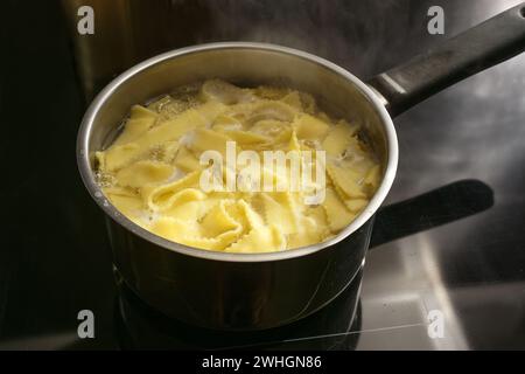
Compute the depth of point (471, 106) in camera coordinates. A rough figure will do.

28 in

Estimate how far from the lens point (105, 163) is. A rough figure will do.

24 in

What depth does the camera see the pot rim at? A rough figure will do.

20 in

How far from point (105, 163) is the pot rim at (231, 255)? A rough figure will do.

6 in

Does point (57, 156) fall at a range of less than 10 in from the camera?

no

Point (37, 318) is how far from the camera? A rough figure will do.

22 in

